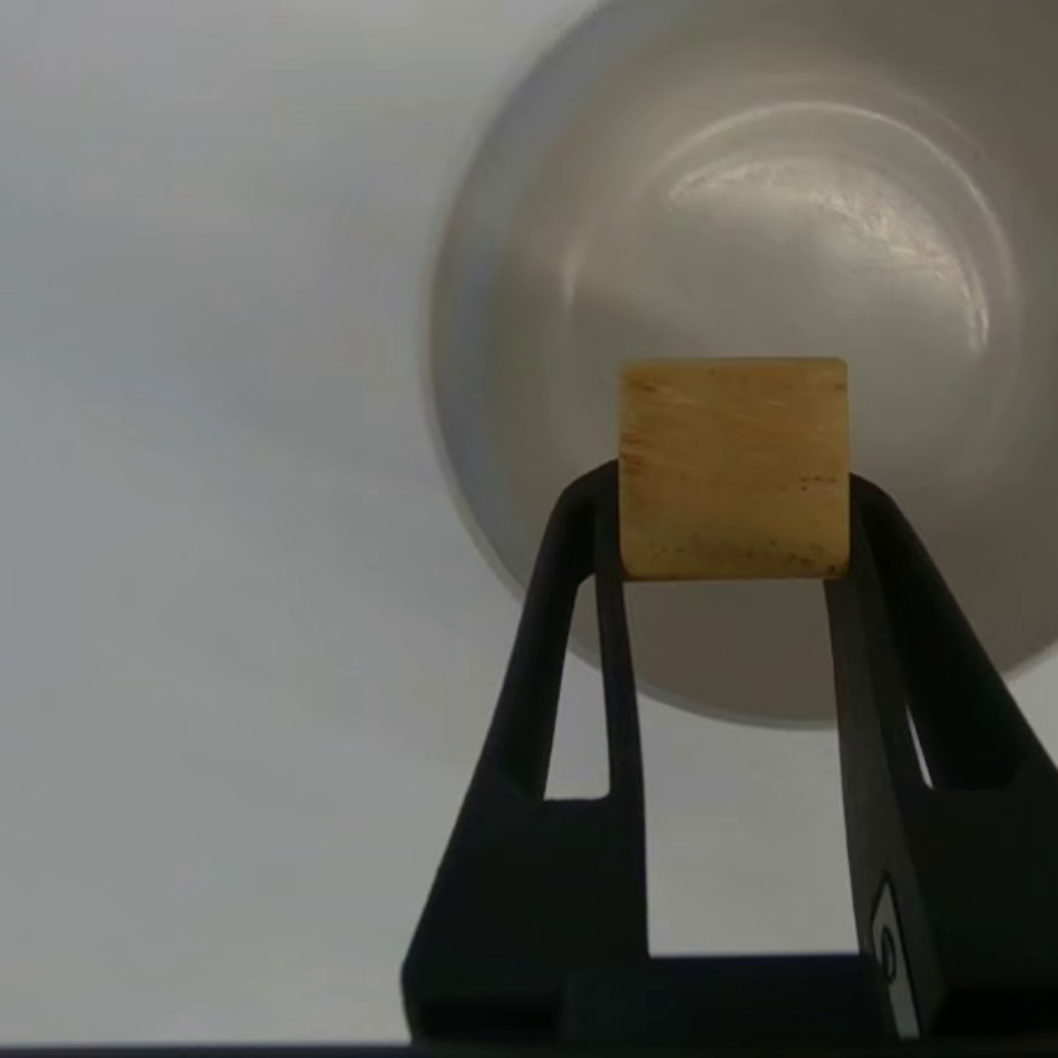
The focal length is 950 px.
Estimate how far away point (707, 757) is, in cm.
21.9
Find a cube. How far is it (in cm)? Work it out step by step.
Pixel: (735, 468)
Edges: (618, 471), (850, 468)
Apparent size = sqrt((850 - 618)^2 + (471 - 468)^2) = 232 px
Real size: about 2.7 cm
Depth = focal length * real size / apparent size = 950 * 2.7 / 232 = 11.1 cm
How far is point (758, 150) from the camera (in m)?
0.173
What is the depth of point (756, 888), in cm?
22.7
